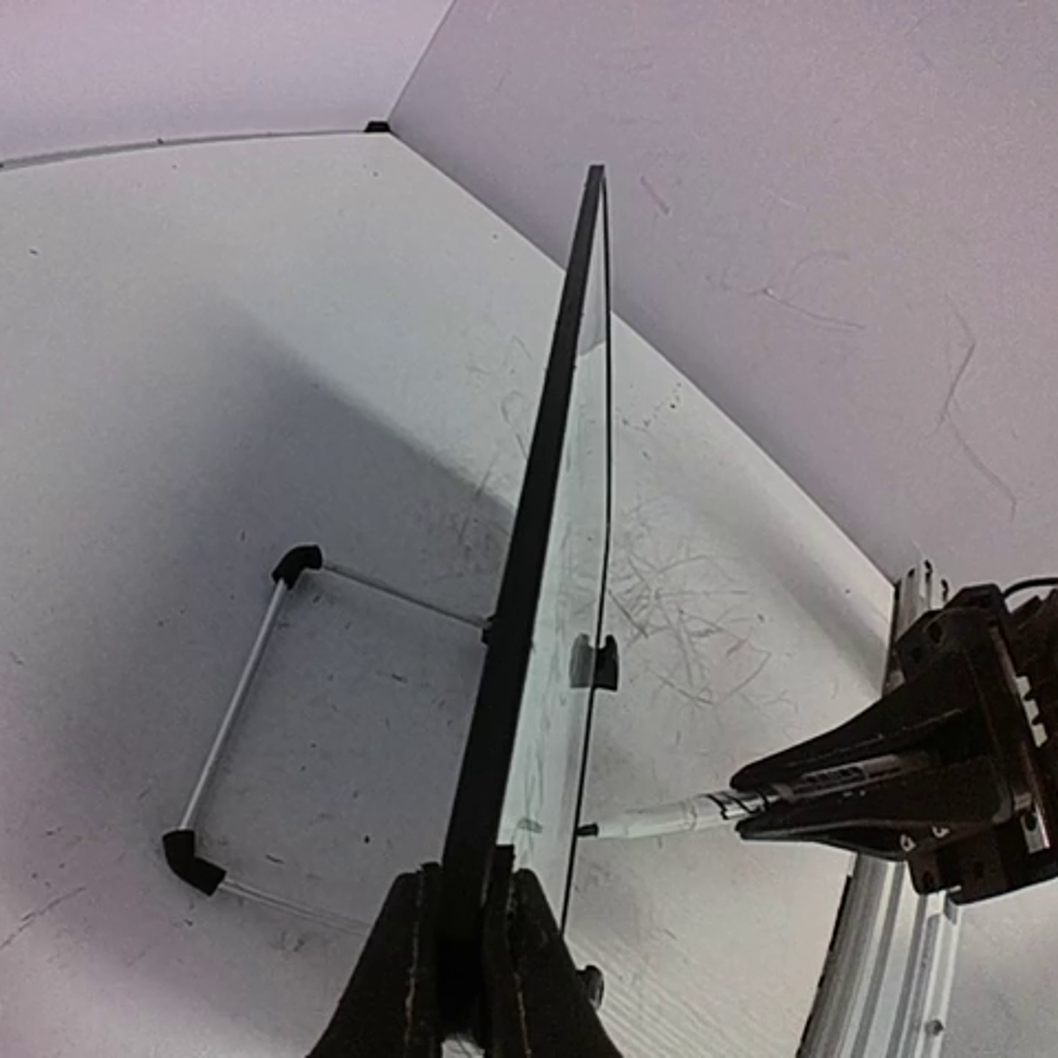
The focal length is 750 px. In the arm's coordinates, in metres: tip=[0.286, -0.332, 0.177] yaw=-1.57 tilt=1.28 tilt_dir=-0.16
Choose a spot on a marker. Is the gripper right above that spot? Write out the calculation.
Marker: pixel (713, 810)
Going straight down, the gripper lands at: (223, 1008)
Gap right in the image ≈ 0.107 m
Gap up in the image ≈ 0.052 m
Image right, in the arm's axes = (cos(yaw), sin(yaw)) = (cos(-1.57), sin(-1.57)) = (0.001, -1.000)
Image up, in the arm's axes = (-sin(yaw), cos(yaw)) = (1.000, 0.001)
Move = gap right * image right + gap up * image up = 0.107 * (0.001, -1.000) + 0.052 * (1.000, 0.001) = (0.052, -0.107) m
Target = tip + move = (0.286, -0.332) + (0.052, -0.107) = (0.338, -0.439) m
Length of the move = sqrt(0.052^2 + (-0.107)^2) = 0.119 m
Lined up (within 0.02 m)? 0.119 >= 0.02, so no
